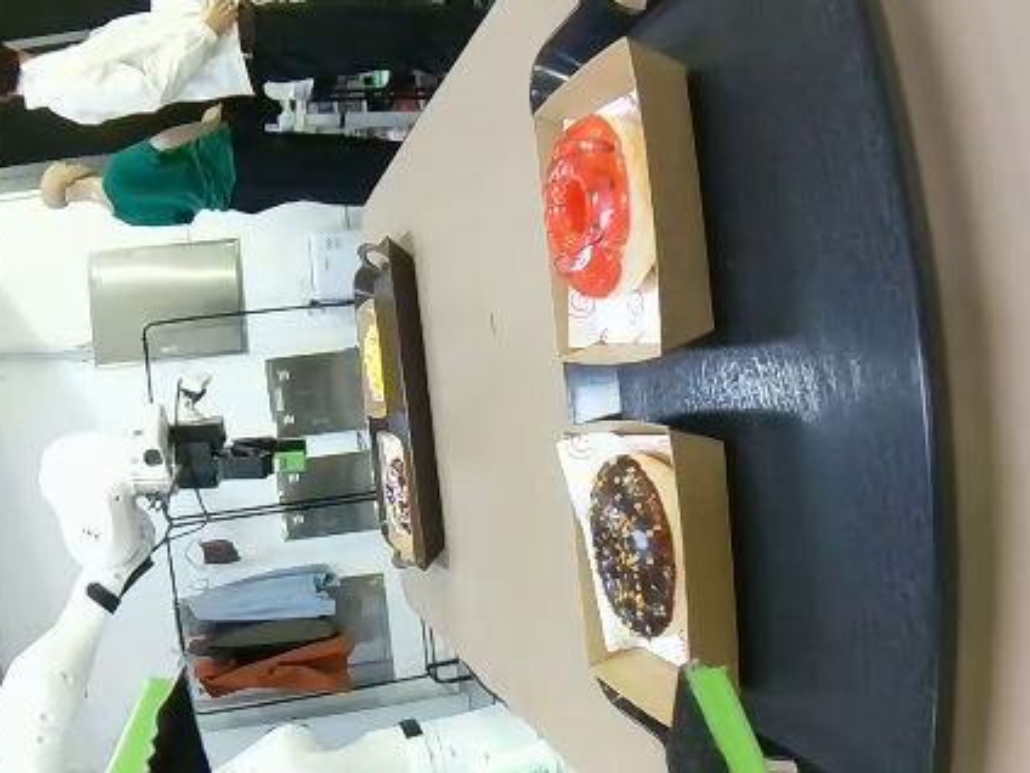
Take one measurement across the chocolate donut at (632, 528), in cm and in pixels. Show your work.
Real size: about 9.2 cm
Edges: (621, 455), (644, 636)
Size in the image = sqrt((644 - 621)^2 + (636 - 455)^2) = 182 px
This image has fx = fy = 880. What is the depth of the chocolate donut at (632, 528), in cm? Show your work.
Depth = focal length * real size / size in the image = 880 * 9.2 / 182 = 44.5 cm
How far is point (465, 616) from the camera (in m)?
0.939
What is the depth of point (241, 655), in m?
4.506
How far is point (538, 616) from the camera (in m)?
0.699
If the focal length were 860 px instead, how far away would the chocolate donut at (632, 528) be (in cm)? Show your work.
Depth = focal length * real size / size in the image = 860 * 9.2 / 182 = 43.5 cm
